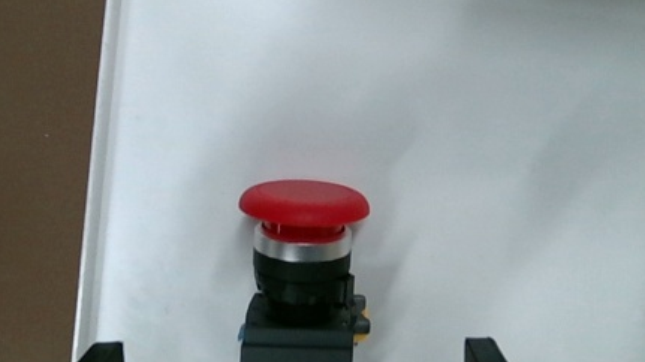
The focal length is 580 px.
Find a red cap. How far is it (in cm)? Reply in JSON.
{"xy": [301, 211], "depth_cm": 16.3}
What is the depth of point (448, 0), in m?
0.190
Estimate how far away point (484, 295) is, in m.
0.200
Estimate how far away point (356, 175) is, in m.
0.194
